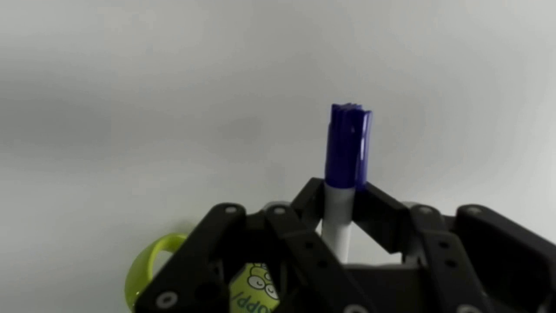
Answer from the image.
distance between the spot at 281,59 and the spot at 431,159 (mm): 130
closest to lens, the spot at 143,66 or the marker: marker
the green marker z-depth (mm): Not visible
